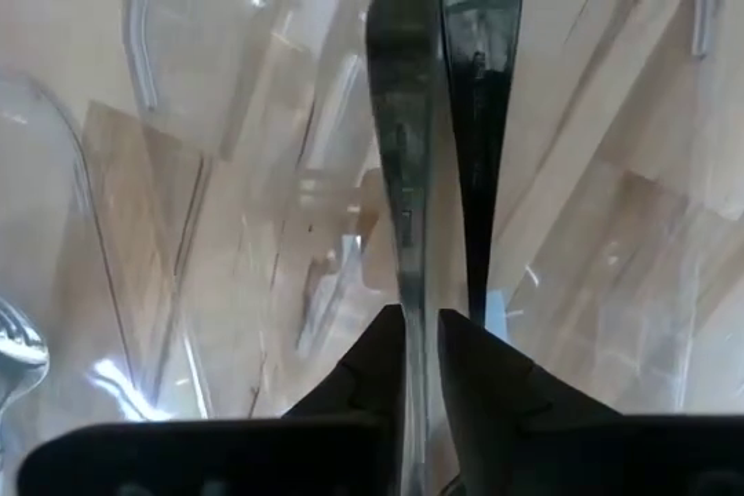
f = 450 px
how far to the plain silver fork from the fingertips
Measure in metres. No need to be exact. Answer in JSON. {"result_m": 0.14}
